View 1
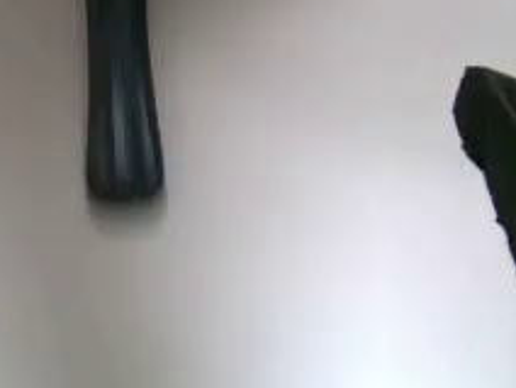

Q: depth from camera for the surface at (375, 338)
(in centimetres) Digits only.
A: 27.9
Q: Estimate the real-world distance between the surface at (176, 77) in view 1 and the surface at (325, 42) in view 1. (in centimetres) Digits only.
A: 4.7
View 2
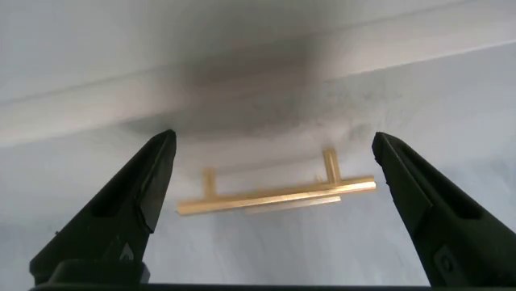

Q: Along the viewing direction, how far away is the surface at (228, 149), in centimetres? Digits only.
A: 16.8
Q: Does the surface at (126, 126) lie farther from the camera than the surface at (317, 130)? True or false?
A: false
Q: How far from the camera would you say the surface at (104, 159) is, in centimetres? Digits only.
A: 16.2
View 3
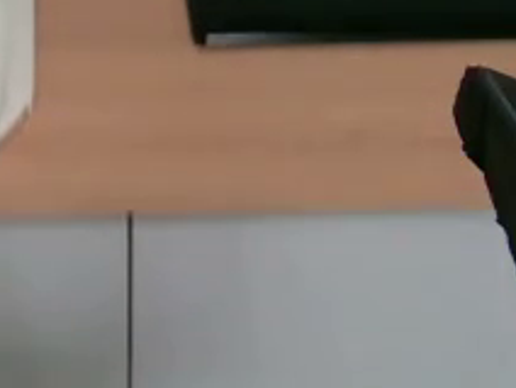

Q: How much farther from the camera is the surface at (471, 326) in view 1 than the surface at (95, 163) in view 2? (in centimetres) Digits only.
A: 11.7
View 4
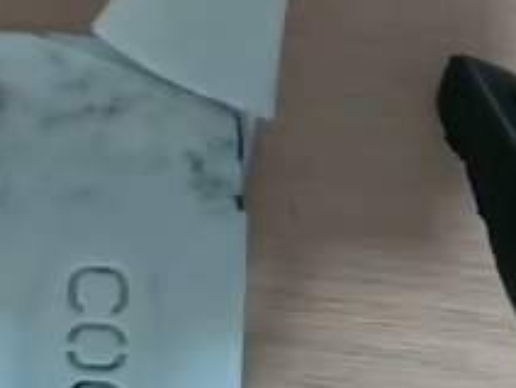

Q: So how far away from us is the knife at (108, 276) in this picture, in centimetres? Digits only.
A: 12.7
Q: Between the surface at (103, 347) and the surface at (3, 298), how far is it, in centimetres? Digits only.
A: 1.8
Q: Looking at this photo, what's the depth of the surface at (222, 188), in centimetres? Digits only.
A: 12.9
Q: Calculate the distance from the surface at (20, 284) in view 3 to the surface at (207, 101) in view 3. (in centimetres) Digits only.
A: 13.1
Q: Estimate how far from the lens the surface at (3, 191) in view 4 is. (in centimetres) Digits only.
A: 12.3
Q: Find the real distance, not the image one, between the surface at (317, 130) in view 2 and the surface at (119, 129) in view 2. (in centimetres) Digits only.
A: 11.0
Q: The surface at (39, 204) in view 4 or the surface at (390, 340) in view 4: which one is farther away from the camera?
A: surface at (390, 340) in view 4
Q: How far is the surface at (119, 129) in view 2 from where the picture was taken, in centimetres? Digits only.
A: 13.5
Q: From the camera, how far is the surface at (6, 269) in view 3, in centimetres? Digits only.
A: 37.9
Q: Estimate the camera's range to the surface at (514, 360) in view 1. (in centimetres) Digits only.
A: 29.1
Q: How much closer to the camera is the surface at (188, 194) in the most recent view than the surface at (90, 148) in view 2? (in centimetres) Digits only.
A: 2.1
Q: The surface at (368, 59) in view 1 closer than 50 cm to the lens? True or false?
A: true
